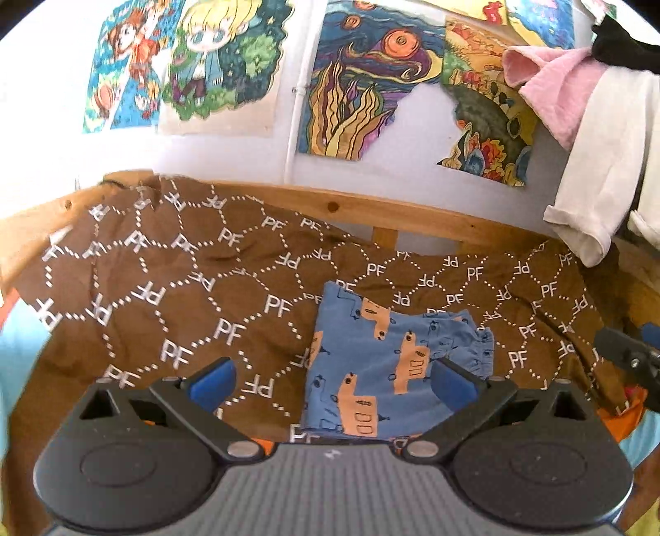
### How far does the surface at <566, 128> sit from the surface at <80, 369>?
A. 29.9 inches B. 12.0 inches C. 18.9 inches D. 7.6 inches
A.

### Which one is more in the foreground, the surface at <582, 165> or the surface at <375, 73>?
A. the surface at <375, 73> B. the surface at <582, 165>
B.

### What's the camera's distance to the surface at <566, 128>?
A. 6.7 inches B. 14.6 inches
B.

